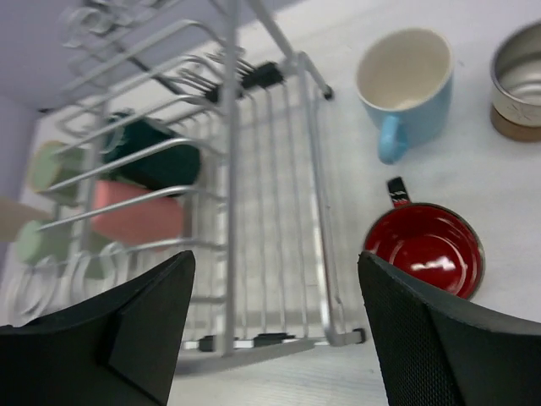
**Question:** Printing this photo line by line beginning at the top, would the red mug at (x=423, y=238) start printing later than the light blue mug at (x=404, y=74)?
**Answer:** yes

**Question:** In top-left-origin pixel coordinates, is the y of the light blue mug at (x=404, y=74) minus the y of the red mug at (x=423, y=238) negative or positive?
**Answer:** negative

